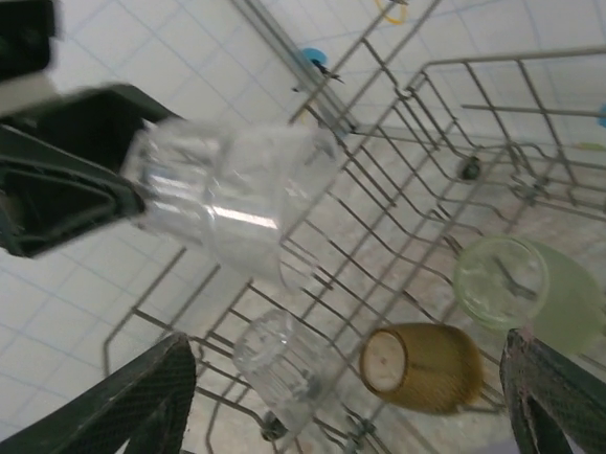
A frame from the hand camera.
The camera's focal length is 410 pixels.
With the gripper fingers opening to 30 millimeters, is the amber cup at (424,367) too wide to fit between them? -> yes
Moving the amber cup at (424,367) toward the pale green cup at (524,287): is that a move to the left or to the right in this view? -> right
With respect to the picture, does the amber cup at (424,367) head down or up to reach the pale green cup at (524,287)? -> up
